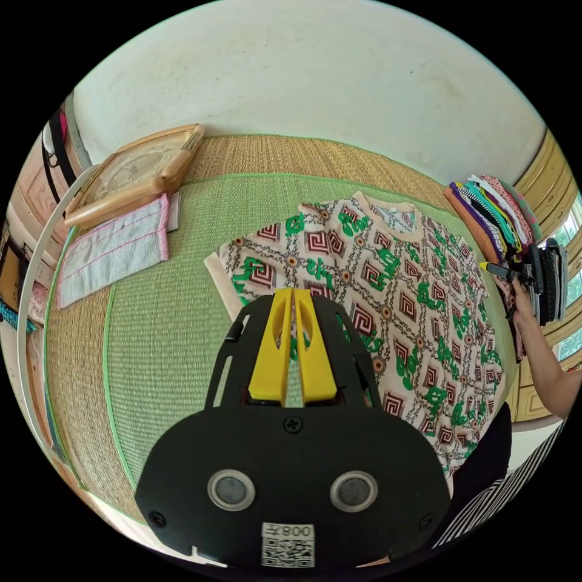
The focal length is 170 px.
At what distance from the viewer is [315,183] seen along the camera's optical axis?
37.7 centimetres

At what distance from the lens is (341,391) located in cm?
6.2

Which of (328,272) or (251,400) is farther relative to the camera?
(328,272)

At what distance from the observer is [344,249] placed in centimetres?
31.0

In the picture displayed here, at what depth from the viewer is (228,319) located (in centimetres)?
23.6

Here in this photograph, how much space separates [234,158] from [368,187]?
40.1 cm

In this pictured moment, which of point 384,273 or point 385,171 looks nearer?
point 384,273

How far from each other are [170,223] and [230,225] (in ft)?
0.416

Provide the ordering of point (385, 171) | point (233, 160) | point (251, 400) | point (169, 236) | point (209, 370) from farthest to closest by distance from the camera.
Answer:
1. point (385, 171)
2. point (233, 160)
3. point (169, 236)
4. point (209, 370)
5. point (251, 400)

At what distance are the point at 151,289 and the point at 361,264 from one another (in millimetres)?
380

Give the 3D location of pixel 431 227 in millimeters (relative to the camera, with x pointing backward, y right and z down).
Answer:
(-415, 445, -218)

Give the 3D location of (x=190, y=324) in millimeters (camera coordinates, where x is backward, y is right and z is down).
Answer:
(-224, -152, 43)

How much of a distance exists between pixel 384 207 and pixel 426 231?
158mm

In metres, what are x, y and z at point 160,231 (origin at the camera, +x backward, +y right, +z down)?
(-0.249, -0.247, -0.121)

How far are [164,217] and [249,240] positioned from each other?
0.186 meters

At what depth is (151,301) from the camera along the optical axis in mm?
226

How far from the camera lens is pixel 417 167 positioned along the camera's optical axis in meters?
0.600

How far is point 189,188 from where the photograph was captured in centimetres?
31.5

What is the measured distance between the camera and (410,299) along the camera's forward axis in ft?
0.976

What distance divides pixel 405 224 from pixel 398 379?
0.391m

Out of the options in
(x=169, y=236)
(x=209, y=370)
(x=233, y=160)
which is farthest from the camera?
(x=233, y=160)

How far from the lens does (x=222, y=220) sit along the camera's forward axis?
295 mm
